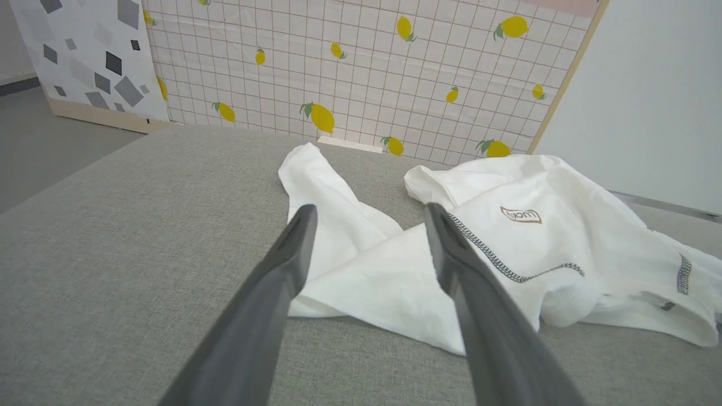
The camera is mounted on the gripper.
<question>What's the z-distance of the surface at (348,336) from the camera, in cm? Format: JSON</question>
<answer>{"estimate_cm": 17.6}</answer>
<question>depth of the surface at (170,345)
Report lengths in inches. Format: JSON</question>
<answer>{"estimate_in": 6.2}</answer>
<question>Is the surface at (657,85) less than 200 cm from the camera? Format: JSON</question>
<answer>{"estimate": true}</answer>
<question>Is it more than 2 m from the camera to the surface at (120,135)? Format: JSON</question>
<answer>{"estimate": false}</answer>
